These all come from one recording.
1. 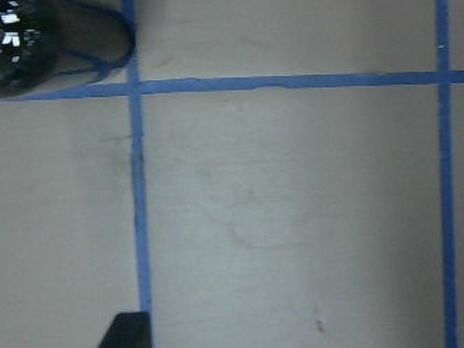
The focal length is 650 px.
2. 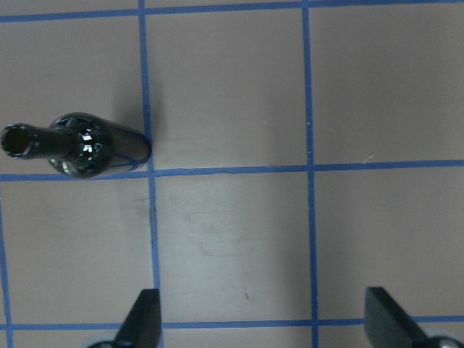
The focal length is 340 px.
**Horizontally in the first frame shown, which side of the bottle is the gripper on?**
right

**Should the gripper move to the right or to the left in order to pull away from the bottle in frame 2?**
right

